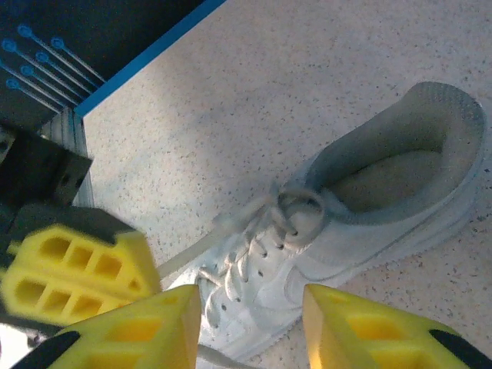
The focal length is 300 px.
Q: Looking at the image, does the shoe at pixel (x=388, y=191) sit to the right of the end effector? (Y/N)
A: Y.
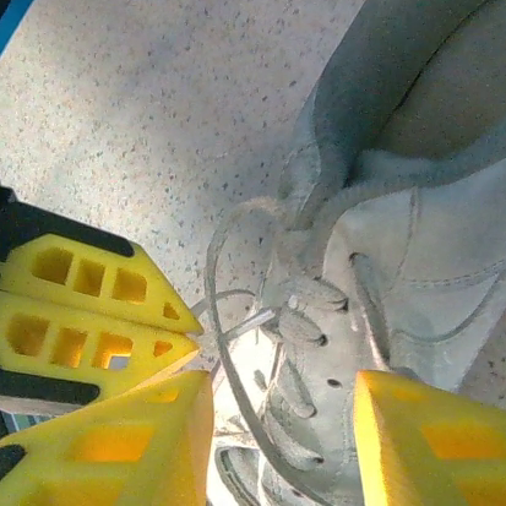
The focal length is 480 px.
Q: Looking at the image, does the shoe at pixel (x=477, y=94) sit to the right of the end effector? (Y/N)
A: Y.
